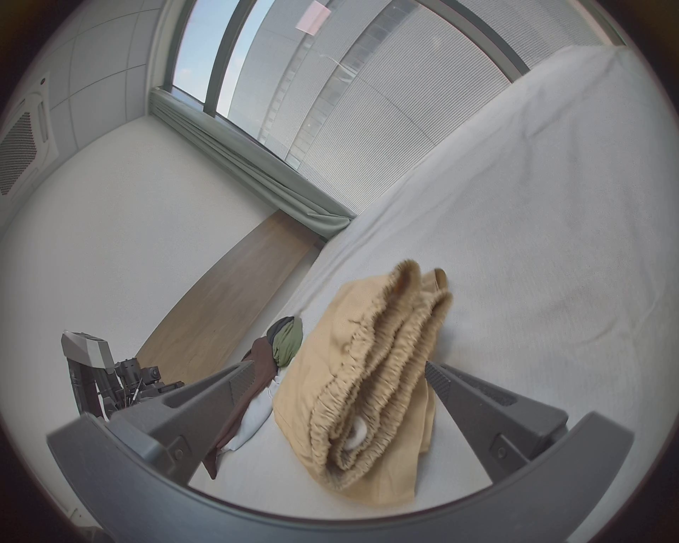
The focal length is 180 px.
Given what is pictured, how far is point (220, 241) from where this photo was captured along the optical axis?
1.045 meters

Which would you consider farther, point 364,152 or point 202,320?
point 364,152

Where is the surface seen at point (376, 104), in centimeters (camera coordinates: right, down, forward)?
(20.7, -90.6, 76.6)

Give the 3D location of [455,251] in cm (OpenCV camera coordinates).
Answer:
(13.6, -2.4, 19.0)

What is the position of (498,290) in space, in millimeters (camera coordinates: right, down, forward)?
(127, 14, 116)

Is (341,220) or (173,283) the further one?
(341,220)

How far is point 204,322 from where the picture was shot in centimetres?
79.8

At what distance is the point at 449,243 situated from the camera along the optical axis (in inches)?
8.30

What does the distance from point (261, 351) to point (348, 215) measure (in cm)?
100.6

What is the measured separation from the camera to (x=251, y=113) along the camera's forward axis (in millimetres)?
1009

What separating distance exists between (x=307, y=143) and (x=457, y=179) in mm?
1104

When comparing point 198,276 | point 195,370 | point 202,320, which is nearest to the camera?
point 195,370

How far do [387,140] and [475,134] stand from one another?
630 millimetres

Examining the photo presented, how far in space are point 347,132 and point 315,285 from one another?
924 millimetres

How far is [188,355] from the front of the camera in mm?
693

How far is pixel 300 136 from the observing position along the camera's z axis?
103.9 centimetres

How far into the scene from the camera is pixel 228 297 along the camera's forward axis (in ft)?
3.017

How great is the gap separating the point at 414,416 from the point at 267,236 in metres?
1.276

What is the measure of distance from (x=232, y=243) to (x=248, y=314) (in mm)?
490

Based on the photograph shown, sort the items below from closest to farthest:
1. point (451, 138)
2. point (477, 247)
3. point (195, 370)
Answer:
point (477, 247), point (451, 138), point (195, 370)

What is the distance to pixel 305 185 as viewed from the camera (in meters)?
1.143

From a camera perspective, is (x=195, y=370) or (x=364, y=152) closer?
(x=195, y=370)

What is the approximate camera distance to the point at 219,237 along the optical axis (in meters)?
1.053
